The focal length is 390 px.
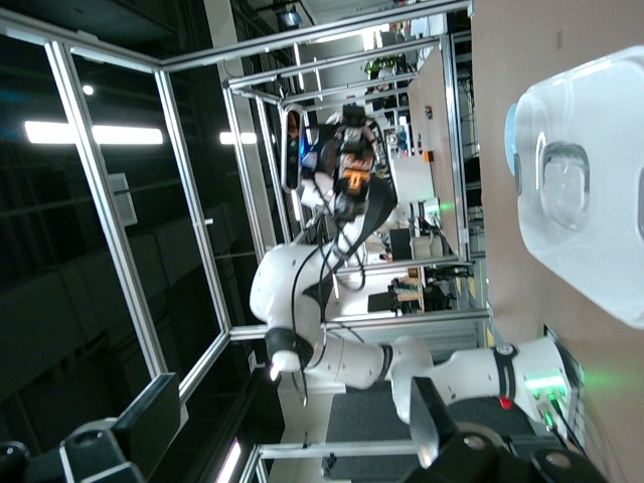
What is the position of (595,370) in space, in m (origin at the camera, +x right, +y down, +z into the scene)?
(0.525, 0.248, 0.747)

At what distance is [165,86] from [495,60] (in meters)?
1.190

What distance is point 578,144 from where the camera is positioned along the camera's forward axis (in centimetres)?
39.2

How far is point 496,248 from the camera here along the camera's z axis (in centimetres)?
139.2

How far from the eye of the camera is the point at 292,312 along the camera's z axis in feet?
2.427

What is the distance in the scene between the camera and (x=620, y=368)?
659 mm

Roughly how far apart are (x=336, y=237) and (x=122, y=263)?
796mm

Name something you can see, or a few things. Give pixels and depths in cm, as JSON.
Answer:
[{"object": "held switch", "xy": [351, 169], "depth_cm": 52.4}]

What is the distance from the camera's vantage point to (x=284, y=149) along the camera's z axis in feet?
1.736

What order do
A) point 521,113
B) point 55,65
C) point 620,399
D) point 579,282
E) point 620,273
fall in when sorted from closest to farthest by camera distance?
point 620,273 → point 579,282 → point 521,113 → point 620,399 → point 55,65

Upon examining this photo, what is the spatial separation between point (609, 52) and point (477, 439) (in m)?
0.707

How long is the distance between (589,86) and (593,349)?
0.590 meters

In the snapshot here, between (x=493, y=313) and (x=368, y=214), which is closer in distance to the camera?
(x=368, y=214)

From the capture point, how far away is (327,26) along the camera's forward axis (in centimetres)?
138.1

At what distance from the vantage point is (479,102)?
1.372m

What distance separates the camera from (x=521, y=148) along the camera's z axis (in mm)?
563

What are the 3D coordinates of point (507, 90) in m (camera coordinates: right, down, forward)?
(0.504, -0.421, 1.064)

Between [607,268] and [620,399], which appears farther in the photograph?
[620,399]
